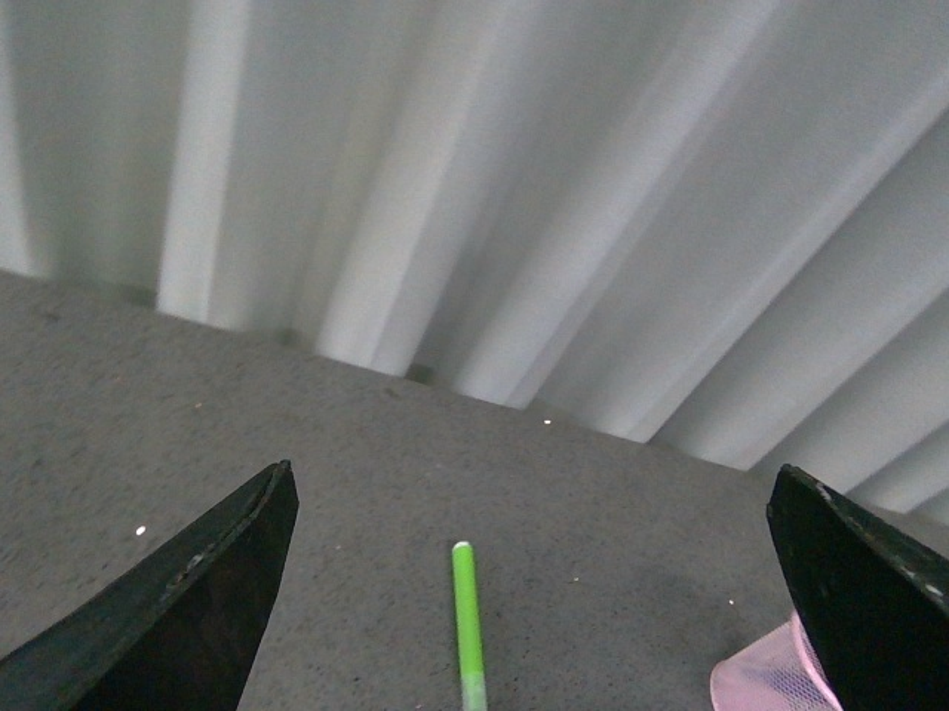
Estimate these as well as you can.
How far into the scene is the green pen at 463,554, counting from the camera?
44.7 centimeters
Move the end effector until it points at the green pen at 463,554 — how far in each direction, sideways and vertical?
1.7 centimeters left, 27.9 centimeters down
